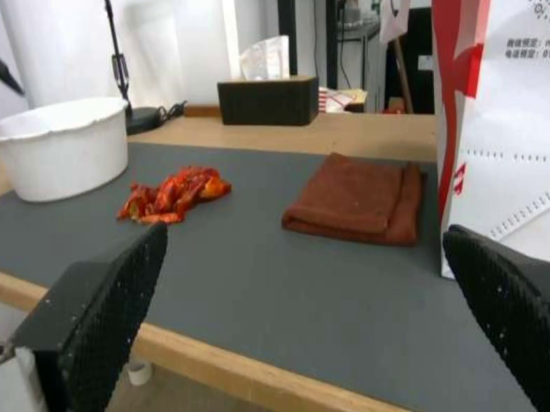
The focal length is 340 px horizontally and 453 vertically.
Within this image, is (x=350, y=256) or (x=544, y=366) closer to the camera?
(x=544, y=366)

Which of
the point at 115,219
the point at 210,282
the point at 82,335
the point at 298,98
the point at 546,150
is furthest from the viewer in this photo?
the point at 298,98

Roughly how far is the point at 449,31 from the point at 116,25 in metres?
1.001

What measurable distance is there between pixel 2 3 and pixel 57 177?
98.0 centimetres

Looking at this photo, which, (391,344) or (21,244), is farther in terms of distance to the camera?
(21,244)

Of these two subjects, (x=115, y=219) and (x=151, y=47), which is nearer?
(x=115, y=219)

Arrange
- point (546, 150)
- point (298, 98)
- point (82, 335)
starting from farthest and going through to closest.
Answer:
point (298, 98), point (546, 150), point (82, 335)

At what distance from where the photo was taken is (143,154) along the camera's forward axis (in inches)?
28.93

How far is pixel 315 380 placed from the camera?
0.254 metres

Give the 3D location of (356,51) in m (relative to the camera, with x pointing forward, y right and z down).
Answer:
(1.785, 0.421, -0.598)

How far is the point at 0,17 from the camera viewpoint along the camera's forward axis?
1165 mm

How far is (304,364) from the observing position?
266 millimetres

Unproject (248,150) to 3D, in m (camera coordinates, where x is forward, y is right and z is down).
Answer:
(0.690, -0.053, -0.082)

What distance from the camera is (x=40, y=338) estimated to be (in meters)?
0.070

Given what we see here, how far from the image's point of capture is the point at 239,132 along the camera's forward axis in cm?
80.9

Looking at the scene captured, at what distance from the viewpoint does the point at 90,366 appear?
0.075 metres

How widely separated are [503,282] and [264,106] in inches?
29.63

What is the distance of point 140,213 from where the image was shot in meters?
0.481

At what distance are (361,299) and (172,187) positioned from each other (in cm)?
29.8

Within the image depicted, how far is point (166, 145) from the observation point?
767 millimetres

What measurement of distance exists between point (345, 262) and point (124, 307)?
0.299m

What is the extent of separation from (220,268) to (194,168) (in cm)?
22.1

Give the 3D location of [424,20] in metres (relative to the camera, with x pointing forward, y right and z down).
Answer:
(2.357, 1.021, -0.949)
